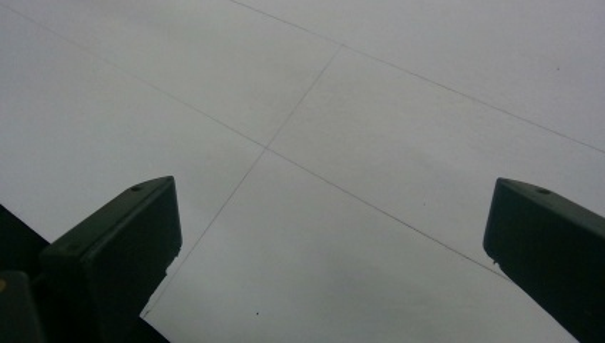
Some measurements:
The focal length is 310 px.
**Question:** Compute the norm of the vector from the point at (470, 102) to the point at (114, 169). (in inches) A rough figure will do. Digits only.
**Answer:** 9

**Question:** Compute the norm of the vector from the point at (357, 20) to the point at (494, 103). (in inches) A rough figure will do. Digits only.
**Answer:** 4

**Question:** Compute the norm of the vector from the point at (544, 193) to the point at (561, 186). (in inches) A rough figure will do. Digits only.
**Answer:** 5

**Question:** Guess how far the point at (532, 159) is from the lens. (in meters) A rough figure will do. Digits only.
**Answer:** 0.17

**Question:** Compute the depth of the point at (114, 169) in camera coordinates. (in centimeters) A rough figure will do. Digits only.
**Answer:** 19

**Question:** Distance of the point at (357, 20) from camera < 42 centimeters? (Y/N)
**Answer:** Y

